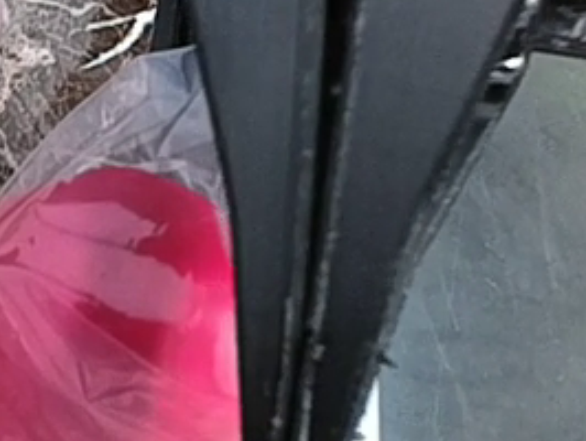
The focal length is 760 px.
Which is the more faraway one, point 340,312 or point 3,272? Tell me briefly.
Point 3,272, I'd say.
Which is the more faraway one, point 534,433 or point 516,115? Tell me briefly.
Point 516,115, I'd say.
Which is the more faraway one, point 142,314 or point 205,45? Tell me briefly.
Point 142,314, I'd say.
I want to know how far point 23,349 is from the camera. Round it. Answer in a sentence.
I'd say 13 centimeters.
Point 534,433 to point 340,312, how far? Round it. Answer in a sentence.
They're about 35 centimeters apart.
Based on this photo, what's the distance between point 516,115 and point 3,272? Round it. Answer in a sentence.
The distance is about 42 centimeters.
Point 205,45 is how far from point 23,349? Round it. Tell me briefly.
Around 8 centimeters.
